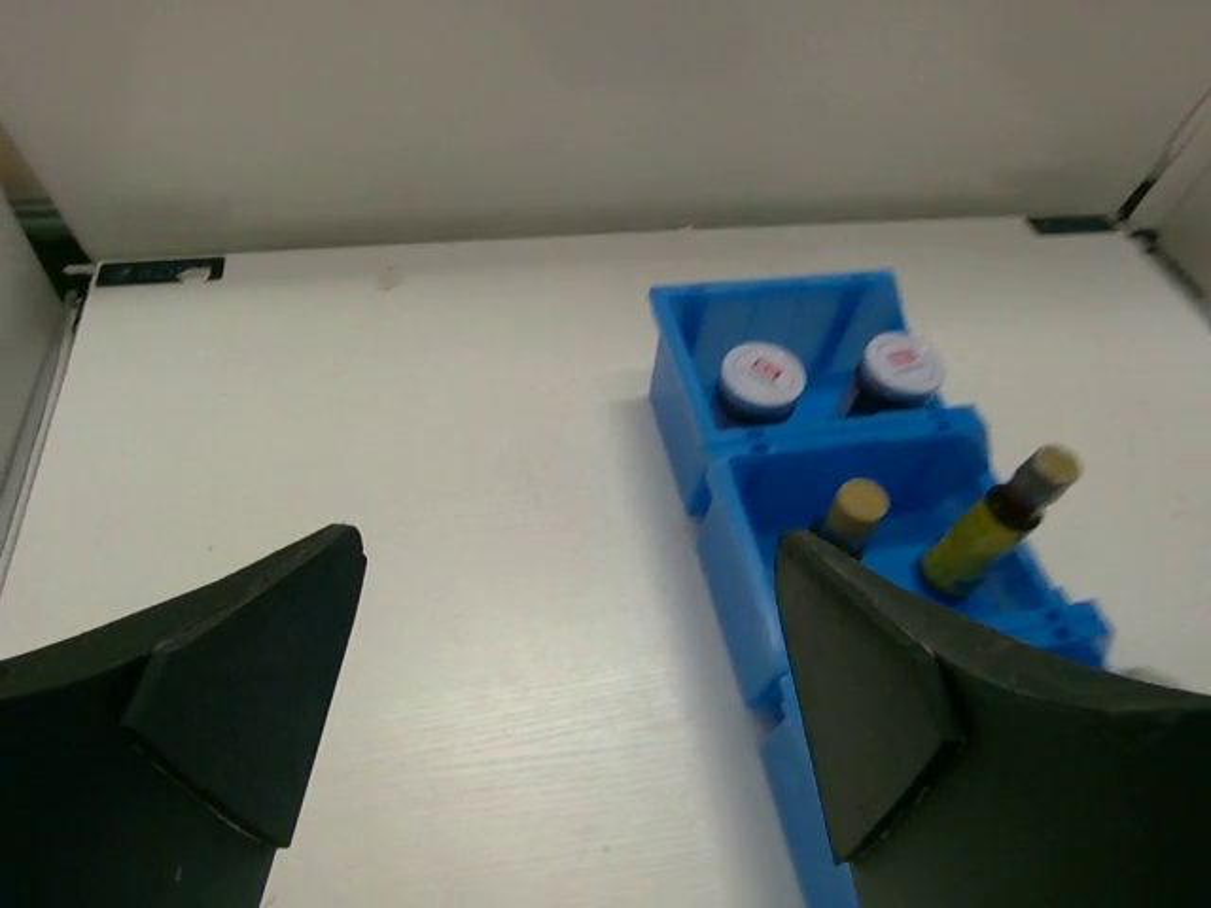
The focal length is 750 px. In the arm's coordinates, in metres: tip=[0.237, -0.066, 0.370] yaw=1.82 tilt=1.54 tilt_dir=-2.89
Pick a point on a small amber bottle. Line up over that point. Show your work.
Small amber bottle: pixel (998, 521)
Going straight down, the gripper lands at: (516, 857)
Error right in the picture ~ 0.292 m
Error up in the picture ~ 0.184 m
Picture right, in the arm's axes = (cos(yaw), sin(yaw)) = (cos(1.82), sin(1.82)) = (-0.247, 0.969)
Picture up, in the arm's axes = (-sin(yaw), cos(yaw)) = (-0.969, -0.247)
Move = error right * picture right + error up * picture up = 0.292 * (-0.247, 0.969) + 0.184 * (-0.969, -0.247) = (-0.250, 0.237) m
Target = tip + move = (0.237, -0.066) + (-0.250, 0.237) = (-0.013, 0.171) m
Length of the move = sqrt((-0.250)**2 + 0.237**2) = 0.344 m
Lined up to begin with (within 0.02 m)? 0.344 >= 0.02, so no
